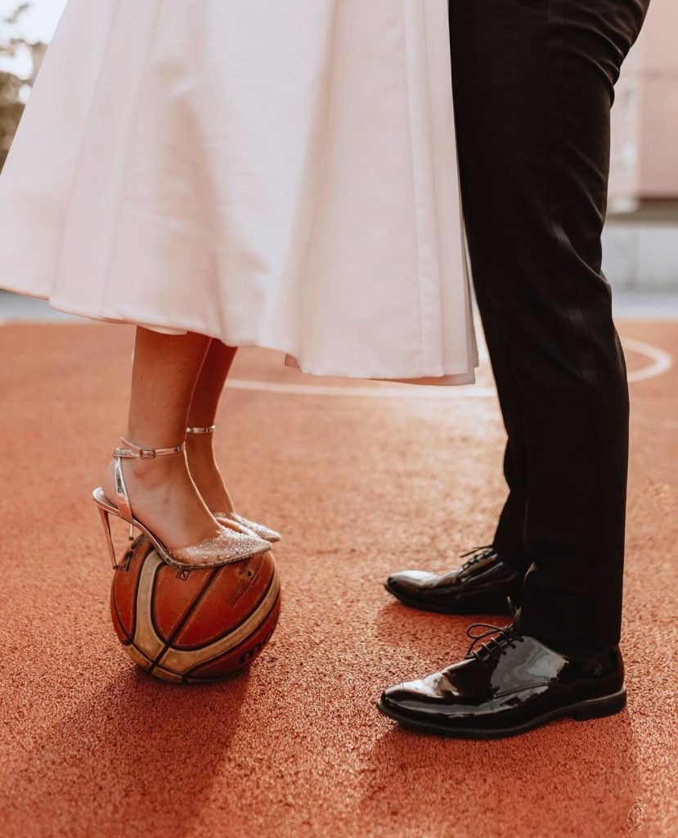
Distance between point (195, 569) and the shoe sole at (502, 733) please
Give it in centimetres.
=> approx. 45.6 cm
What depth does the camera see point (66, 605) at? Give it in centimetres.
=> approx. 218.6 cm
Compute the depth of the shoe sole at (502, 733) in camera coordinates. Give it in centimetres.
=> approx. 176.3 cm
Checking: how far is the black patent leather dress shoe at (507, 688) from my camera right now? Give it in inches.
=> approx. 70.2 in
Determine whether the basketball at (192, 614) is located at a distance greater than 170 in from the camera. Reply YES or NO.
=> NO
